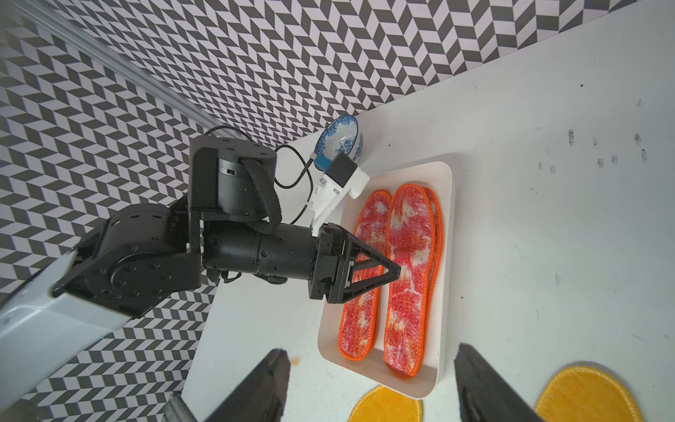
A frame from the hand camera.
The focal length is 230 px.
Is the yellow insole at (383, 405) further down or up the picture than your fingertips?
Down.
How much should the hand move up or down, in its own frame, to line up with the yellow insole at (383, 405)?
237 millimeters down.
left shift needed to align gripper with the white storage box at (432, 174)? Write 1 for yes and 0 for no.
0
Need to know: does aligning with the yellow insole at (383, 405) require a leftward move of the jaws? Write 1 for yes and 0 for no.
0
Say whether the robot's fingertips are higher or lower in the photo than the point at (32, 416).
Higher.
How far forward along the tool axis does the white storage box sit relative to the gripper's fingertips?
Approx. 275 millimeters.
